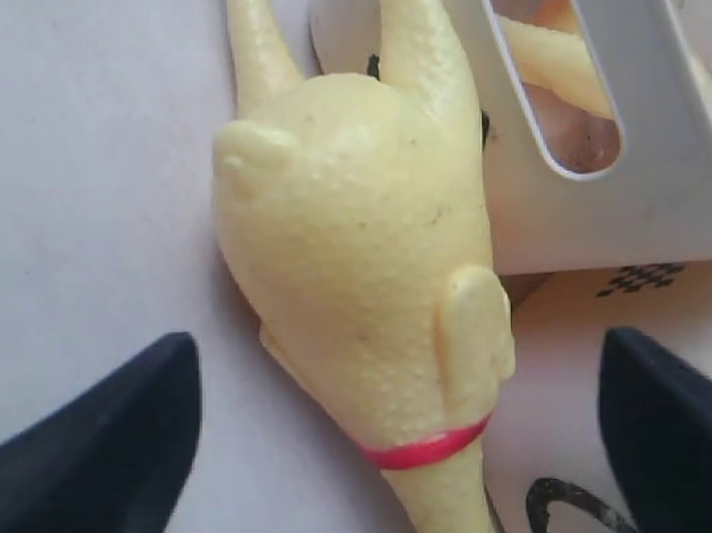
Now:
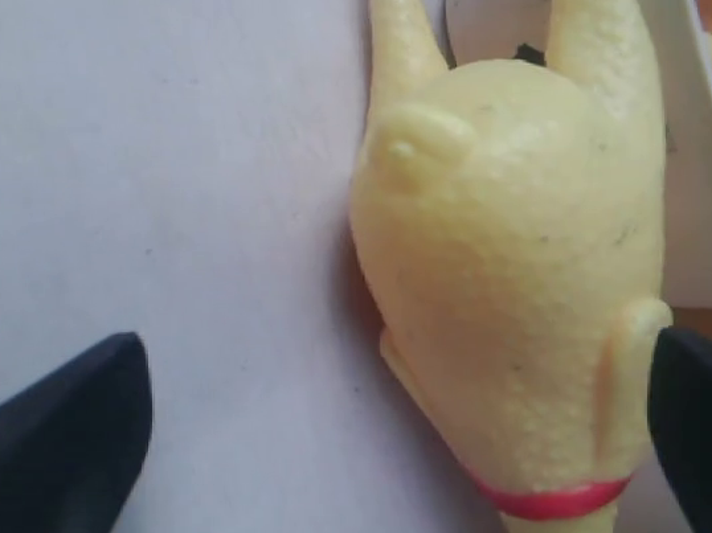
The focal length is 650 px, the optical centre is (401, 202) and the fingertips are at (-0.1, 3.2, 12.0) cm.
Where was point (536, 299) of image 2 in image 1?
[366, 276]
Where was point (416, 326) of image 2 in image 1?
[276, 312]
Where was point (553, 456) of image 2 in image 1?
[410, 411]
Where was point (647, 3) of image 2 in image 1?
[457, 14]
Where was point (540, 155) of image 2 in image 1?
[353, 155]
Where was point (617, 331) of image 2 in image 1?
[441, 296]
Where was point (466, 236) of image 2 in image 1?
[298, 229]
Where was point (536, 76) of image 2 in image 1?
[359, 86]
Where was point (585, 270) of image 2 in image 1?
[405, 247]
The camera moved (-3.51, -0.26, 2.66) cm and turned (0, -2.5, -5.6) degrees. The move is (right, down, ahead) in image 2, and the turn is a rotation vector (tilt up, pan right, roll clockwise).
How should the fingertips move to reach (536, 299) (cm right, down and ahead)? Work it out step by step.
Match in image 1: (366, 276)
Lens distortion: small
Without the rotation = (366, 276) rotated by (0, 2.5, 5.6) degrees = (387, 274)
Parallax in x = 387 − 536 = -149 px
Pixels from centre = 387 − 401 = -14 px
Depth = (focal length × move right − pixels from centre × move ahead) / parallax = (650 × (-3.51) − (-14) × 2.66) / (-149) = (-2281.5 − (-37.24)) / (-149) = -2244.26 / (-149) = 15.1 cm
Right of the camera = (x − centre x) × depth / focal length = (536 − 401) × 15.1 / 650 = 3.1 cm
Down from the camera = (y − centre y) × depth / focal length = (299 − 202) × 15.1 / 650 = 2.3 cm
From the fingertips = (right, down, depth) − fingertips = (3.1, 2.3, 15.1) − (-0.1, 3.2, 12.0) = (3.2, -0.9, 3.1) cm
Between the fingers? no
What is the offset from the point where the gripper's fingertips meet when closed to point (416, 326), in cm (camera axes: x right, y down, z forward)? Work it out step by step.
Match in image 1: (276, 312)
Lens distortion: small
Without the rotation = (276, 312) rotated by (0, 2.5, 5.6) degrees = (295, 300)
Parallax in x = 295 − 416 = -121 px
Pixels from centre = 295 − 401 = -106 px
Depth = (focal length × move right − pixels from centre × move ahead) / parallax = (650 × (-3.51) − (-106) × 2.66) / (-121) = (-2281.5 − (-281.96)) / (-121) = -1999.54 / (-121) = 16.5 cm
Right of the camera = (x − centre x) × depth / focal length = (416 − 401) × 16.5 / 650 = 0.4 cm
Down from the camera = (y − centre y) × depth / focal length = (326 − 202) × 16.5 / 650 = 3.1 cm
From the fingertips = (right, down, depth) − fingertips = (0.4, 3.1, 16.5) − (-0.1, 3.2, 12.0) = (0.5, -0.1, 4.5) cm
Between the fingers? no
